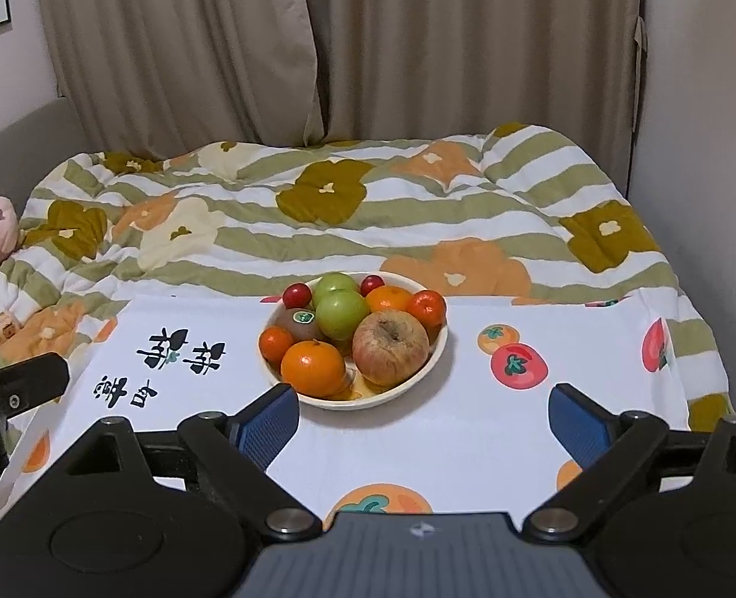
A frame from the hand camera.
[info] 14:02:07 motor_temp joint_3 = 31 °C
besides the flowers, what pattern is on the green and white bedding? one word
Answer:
stripes
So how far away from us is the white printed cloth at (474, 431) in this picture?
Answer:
It's 392 millimetres away.
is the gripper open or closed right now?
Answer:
The gripper is open.
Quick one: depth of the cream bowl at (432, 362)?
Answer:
Looks like 418 millimetres.
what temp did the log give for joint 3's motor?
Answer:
31 °C
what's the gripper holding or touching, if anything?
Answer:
nothing at the moment
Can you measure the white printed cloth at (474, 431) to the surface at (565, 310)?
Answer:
I'd say 203 millimetres.
